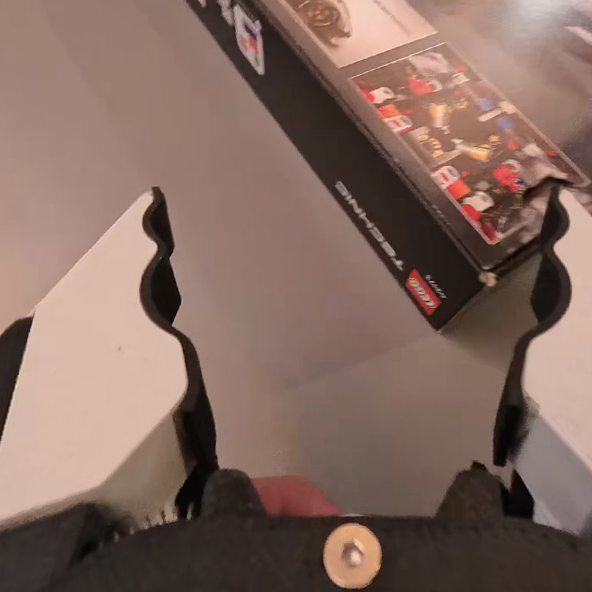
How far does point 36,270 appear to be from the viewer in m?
0.24

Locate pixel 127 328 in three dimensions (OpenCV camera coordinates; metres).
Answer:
(-0.028, 0.005, 0.088)

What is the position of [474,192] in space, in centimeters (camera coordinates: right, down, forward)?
(7.4, -4.3, 18.0)

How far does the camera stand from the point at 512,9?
22.4cm

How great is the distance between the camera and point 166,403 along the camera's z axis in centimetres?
7.5

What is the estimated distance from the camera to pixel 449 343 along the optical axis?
0.23 metres

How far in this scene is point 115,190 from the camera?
0.26 meters

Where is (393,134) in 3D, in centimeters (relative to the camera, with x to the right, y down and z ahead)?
(4.2, -7.0, 19.0)

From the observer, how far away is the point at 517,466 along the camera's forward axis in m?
0.07

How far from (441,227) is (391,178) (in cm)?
3.2

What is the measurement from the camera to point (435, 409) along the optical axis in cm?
21.9

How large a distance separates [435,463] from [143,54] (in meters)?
0.29

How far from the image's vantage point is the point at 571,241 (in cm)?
9.6

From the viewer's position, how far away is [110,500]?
0.07m
